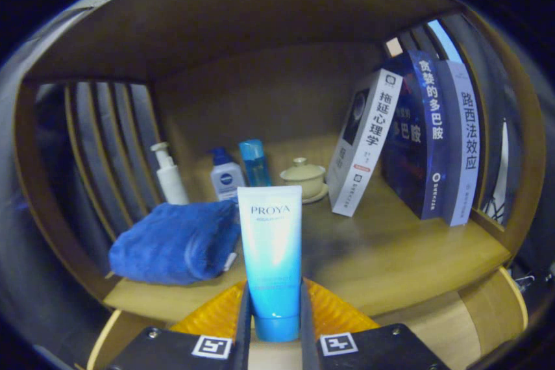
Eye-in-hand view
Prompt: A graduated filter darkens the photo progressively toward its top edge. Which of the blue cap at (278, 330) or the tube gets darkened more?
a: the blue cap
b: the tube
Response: b

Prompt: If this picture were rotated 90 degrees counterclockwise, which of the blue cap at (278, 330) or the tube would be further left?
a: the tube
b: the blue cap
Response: a

